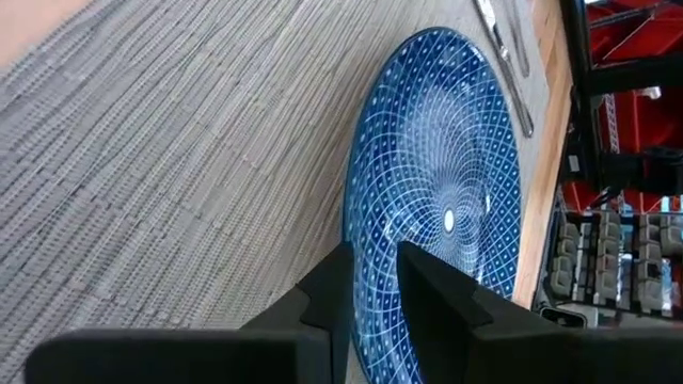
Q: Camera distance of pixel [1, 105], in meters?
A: 0.079 m
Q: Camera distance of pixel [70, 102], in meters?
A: 0.088 m
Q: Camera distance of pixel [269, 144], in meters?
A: 0.135 m
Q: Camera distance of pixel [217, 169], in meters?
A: 0.119 m
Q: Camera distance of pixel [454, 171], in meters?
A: 0.229 m
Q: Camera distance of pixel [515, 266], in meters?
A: 0.282 m
